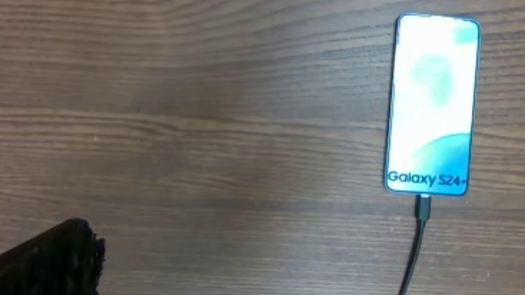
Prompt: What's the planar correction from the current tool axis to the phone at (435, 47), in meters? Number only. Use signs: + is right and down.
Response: [0.098, 0.082]

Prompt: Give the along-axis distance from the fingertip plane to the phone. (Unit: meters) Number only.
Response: 0.314

